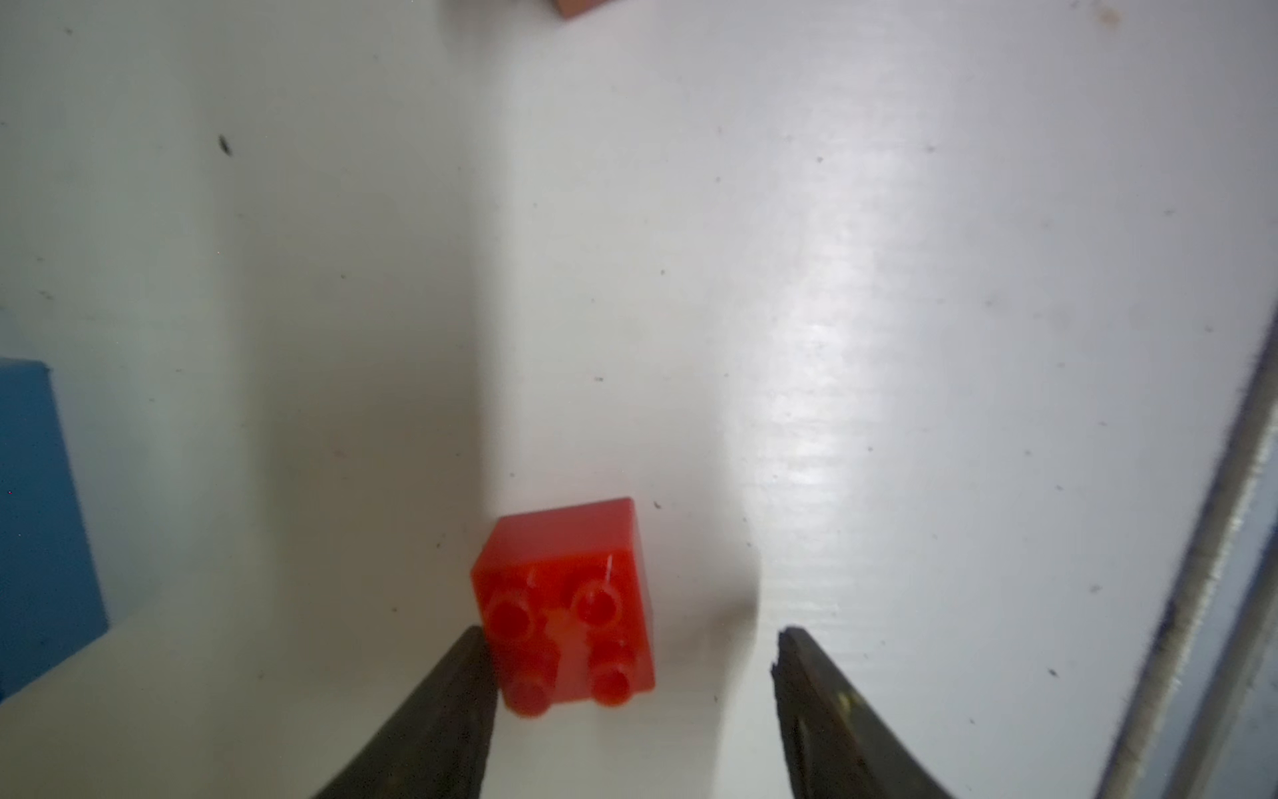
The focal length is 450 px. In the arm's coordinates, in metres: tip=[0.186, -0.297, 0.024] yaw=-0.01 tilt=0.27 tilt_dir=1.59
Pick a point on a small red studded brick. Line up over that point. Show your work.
Small red studded brick: pixel (564, 607)
Spot straight below the gripper: (637, 650)
Gap right in the picture ≈ -0.013 m
Gap up in the picture ≈ 0.015 m
Picture right, in the arm's axes = (cos(yaw), sin(yaw)) = (cos(-0.01), sin(-0.01)) = (1.000, -0.010)
Picture up, in the arm's axes = (-sin(yaw), cos(yaw)) = (0.010, 1.000)
Move = gap right × picture right + gap up × picture up = -0.013 × (1.000, -0.010) + 0.015 × (0.010, 1.000) = (-0.013, 0.015) m
Goal = tip + move = (0.186, -0.297) + (-0.013, 0.015) = (0.173, -0.282) m
Distance to move = √((-0.013)² + 0.015²) = 0.01985 m
Lined up to begin with (within 0.02 m)? 0.01985 < 0.02, so yes
